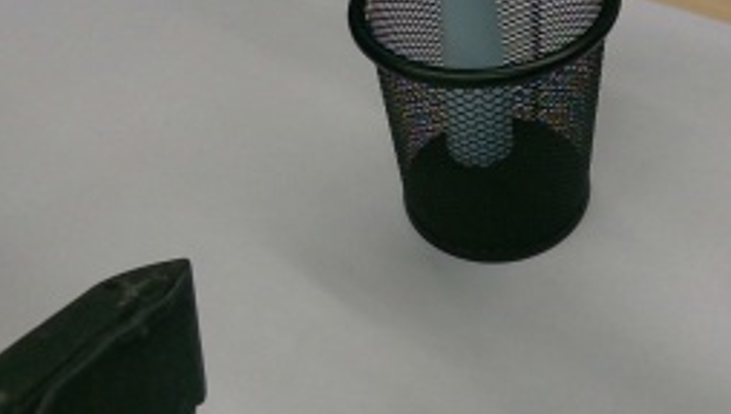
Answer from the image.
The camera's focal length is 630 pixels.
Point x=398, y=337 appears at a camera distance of 24.0 centimetres.
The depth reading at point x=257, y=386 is 23.9 centimetres.
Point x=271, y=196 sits 30.3 centimetres from the camera.
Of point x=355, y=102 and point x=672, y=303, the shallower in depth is point x=672, y=303.
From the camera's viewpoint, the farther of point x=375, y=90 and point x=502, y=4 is point x=375, y=90.
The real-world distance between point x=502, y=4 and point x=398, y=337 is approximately 13.9 centimetres.
